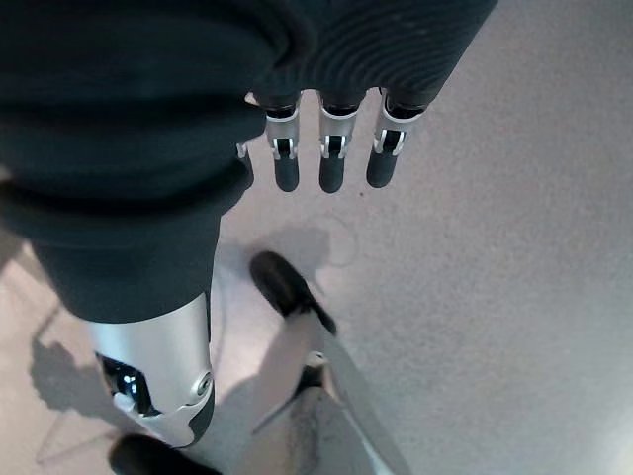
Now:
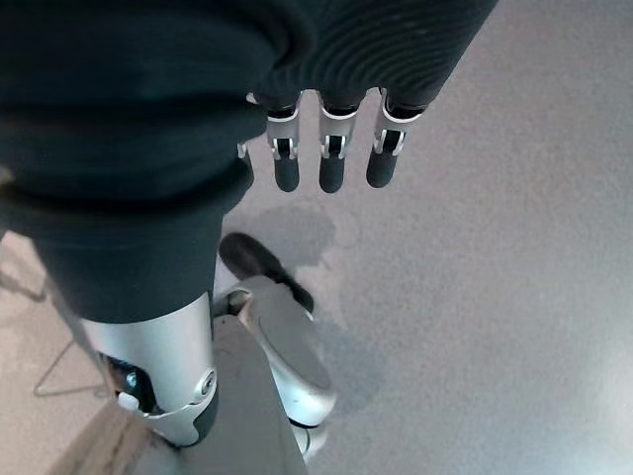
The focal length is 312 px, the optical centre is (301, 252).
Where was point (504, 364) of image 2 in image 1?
[522, 417]
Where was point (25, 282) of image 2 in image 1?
hidden
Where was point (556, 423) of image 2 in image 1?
out of view
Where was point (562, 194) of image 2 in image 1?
[594, 253]
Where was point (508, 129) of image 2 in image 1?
[547, 182]
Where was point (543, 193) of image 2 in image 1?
[575, 249]
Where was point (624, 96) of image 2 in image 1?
out of view
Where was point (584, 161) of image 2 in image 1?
[617, 223]
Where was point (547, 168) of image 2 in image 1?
[581, 226]
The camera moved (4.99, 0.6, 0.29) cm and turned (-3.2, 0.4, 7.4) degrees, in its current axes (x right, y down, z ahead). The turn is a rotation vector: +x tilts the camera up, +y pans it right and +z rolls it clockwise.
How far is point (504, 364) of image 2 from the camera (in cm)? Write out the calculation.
In image 1: (522, 417)
Lens distortion: small
Without the rotation = (522, 417) rotated by (3.2, -0.4, -7.4) degrees = (531, 366)
Disparity in x = 531 - 504 = 27 px
Pixels from centre = 531 - 301 = 230 px
Depth = (focal length * move right - pixels from centre * move ahead) / disparity = (312 * 4.99 - 230 * 0.29) / 27 = (1556.88 - 66.7) / 27 = 1490.18 / 27 = 55.2 cm
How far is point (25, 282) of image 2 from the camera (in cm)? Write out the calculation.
In image 1: hidden, so can't triangulate
Depth: about 55.3 cm
